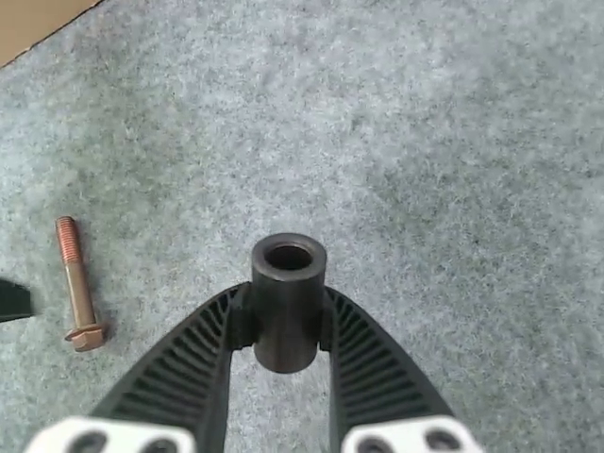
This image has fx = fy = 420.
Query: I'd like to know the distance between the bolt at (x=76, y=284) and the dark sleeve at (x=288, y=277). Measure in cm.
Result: ~16.6 cm
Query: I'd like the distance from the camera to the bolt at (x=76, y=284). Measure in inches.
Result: Around 8.8 in.
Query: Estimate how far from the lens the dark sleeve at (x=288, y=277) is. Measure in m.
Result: It's about 0.108 m away.
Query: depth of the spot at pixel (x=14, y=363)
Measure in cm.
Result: The camera is 23.5 cm from the spot at pixel (x=14, y=363).
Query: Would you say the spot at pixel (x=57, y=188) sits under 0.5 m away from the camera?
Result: Yes
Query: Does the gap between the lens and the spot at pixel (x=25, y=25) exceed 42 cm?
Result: No
